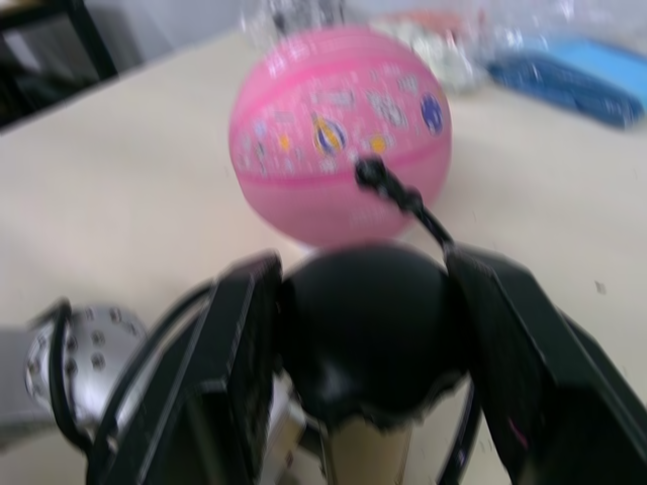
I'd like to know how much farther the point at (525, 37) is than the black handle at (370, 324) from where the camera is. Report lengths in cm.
About 43.3 centimeters
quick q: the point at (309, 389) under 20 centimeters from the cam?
Yes
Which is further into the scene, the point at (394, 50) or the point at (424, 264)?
The point at (394, 50)
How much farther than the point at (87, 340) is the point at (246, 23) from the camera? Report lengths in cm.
About 51.3 centimeters
